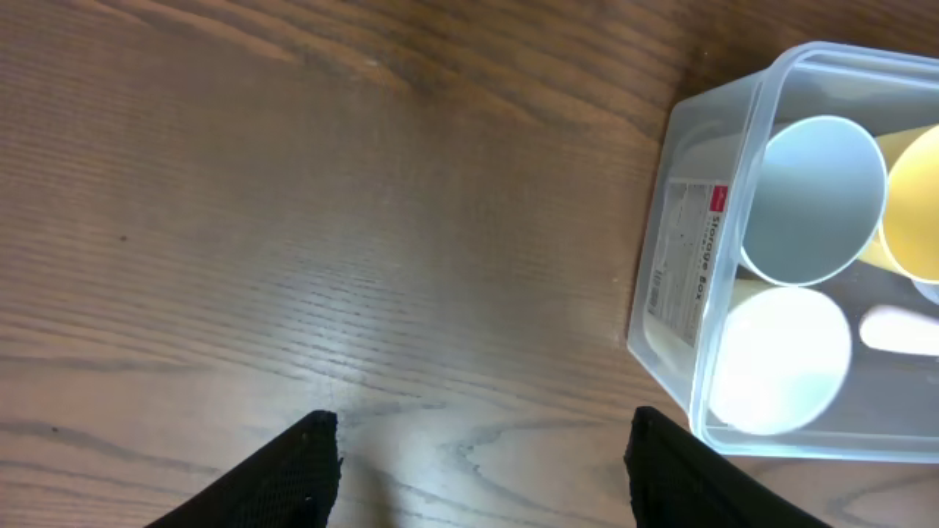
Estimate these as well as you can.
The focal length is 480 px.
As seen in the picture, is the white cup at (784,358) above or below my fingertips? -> above
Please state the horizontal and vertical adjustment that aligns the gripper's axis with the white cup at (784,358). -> 15.0 cm right; 6.8 cm down
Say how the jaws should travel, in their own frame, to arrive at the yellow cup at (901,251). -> 20.8 cm right; 2.3 cm down; 13.8 cm forward
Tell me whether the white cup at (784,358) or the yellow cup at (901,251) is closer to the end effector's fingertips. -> white cup
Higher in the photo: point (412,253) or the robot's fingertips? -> point (412,253)
